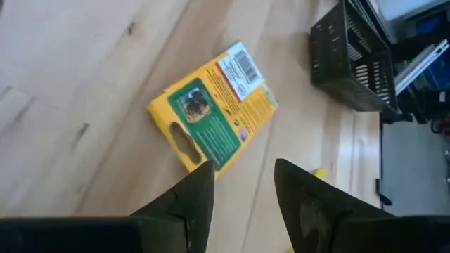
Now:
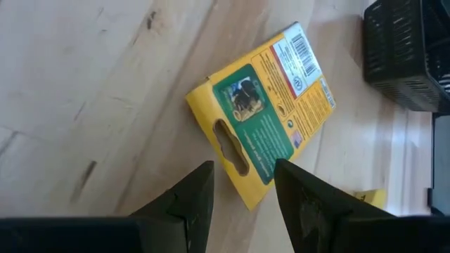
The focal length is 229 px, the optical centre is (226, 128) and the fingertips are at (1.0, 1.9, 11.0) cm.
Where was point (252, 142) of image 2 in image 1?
[204, 138]
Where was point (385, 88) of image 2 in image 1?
[329, 90]
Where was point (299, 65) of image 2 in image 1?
[243, 75]
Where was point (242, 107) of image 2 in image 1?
[193, 112]
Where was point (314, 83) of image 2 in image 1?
[257, 89]
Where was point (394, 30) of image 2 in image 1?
[330, 44]
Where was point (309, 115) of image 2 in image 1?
[253, 115]
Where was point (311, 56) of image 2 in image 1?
[253, 67]
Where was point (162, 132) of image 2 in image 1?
[127, 131]
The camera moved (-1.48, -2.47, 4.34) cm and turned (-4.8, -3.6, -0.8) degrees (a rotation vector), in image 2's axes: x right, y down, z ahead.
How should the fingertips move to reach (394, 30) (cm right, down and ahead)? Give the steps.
Match in image 1: (330, 44)
Lens distortion: small
Without the rotation = (330, 44) rotated by (4.8, 3.6, 0.8) degrees = (353, 20)
Parallax in x = 353 - 394 = -41 px
Pixels from centre = 353 - 226 = 127 px
Depth = (focal length * move right - pixels from centre * move ahead) / parallax = (229 * (-1.48) - 127 * 4.34) / (-41) = (-338.92 - 551.18) / (-41) = -890.1 / (-41) = 21.7 cm
Right of the camera: about 16.2 cm
Down from the camera: about -9.5 cm
Offset = (right, down, depth) - fingertips = (16.2, -9.5, 21.7) - (1.0, 1.9, 11.0) = (15.2, -11.4, 10.7) cm
Between the fingers? no
